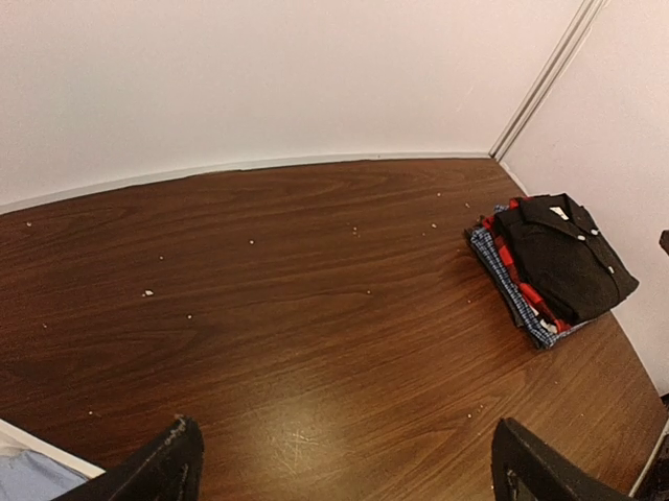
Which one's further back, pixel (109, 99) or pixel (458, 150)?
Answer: pixel (458, 150)
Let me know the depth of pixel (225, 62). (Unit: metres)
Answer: 0.375
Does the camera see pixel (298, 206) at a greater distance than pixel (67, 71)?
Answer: yes
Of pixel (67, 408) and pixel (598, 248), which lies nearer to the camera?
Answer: pixel (67, 408)
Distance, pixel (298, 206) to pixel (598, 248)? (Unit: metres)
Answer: 0.466
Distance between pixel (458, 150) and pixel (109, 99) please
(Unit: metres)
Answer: 0.683
